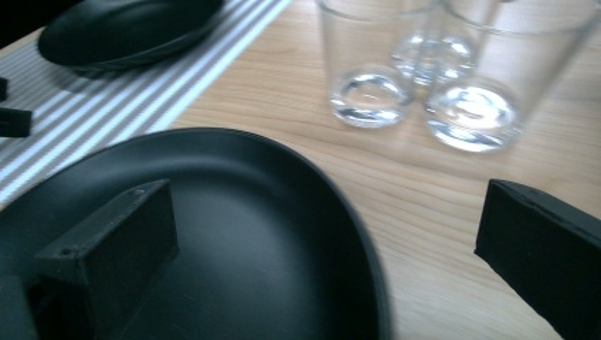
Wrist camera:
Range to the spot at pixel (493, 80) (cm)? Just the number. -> 16.3
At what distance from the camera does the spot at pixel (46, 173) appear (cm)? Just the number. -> 23.8
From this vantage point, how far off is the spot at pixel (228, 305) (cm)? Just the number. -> 15.4
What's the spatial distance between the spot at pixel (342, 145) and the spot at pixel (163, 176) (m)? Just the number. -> 0.123
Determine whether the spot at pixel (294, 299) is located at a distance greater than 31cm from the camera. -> No
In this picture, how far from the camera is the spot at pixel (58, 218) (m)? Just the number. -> 0.177
